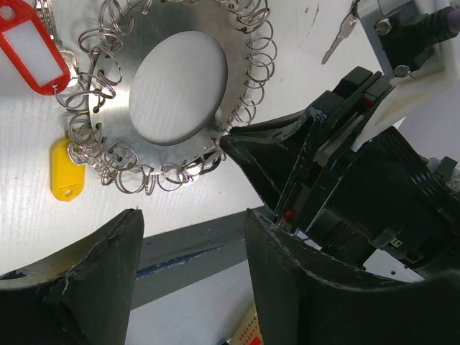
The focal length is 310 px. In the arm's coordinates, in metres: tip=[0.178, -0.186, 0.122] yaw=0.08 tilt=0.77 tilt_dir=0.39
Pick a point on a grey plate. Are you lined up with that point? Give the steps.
Grey plate: at (172, 18)
Where the gripper would land if lowered vertically: (104, 146)
Offset right in the picture ≈ 0.051 m
Offset up in the picture ≈ 0.069 m
Picture right, in the arm's axes = (cos(yaw), sin(yaw)) = (cos(0.08), sin(0.08)) = (0.997, 0.080)
Picture up, in the arm's axes = (-sin(yaw), cos(yaw)) = (-0.080, 0.997)
Move = offset right × picture right + offset up × picture up = 0.051 × (0.997, 0.080) + 0.069 × (-0.080, 0.997) = (0.045, 0.073) m
Target = tip + move = (0.178, -0.186) + (0.045, 0.073) = (0.223, -0.113) m
Length of the move = √(0.045² + 0.073²) = 0.086 m
Lined up (within 0.02 m)? 0.086 ≥ 0.02, so no
